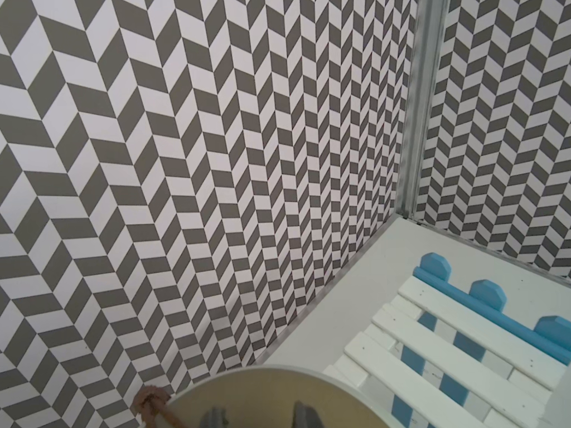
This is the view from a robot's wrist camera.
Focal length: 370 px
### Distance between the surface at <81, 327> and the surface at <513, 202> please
68.4 cm

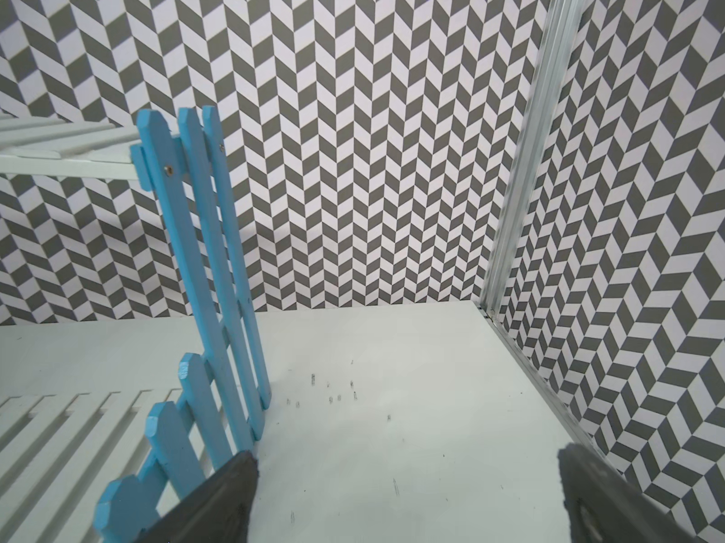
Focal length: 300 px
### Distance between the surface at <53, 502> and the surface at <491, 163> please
62.5 cm

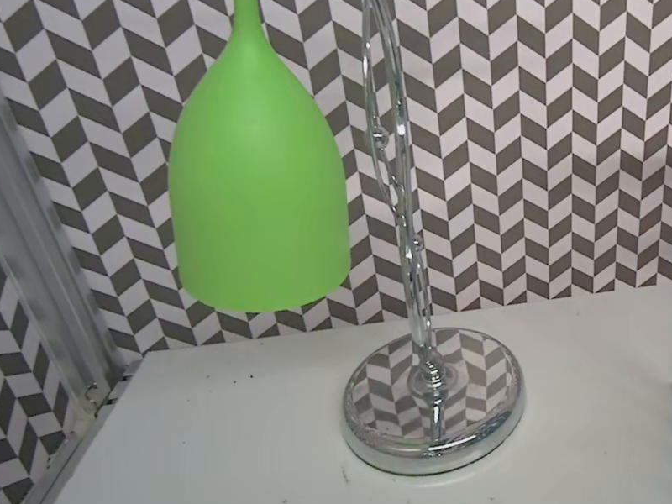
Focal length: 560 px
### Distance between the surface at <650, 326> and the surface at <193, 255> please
39.8 cm

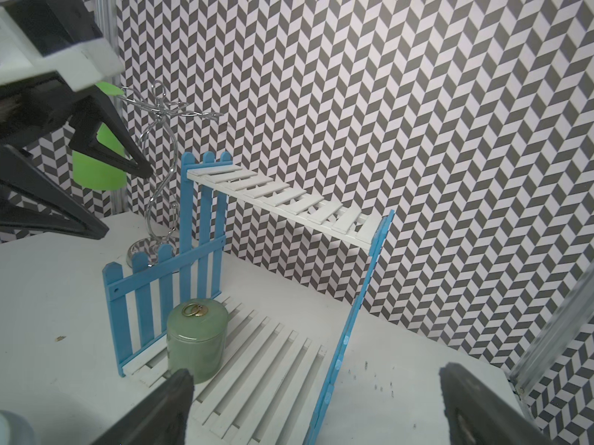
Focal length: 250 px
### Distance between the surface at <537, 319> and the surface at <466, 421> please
61.9 cm

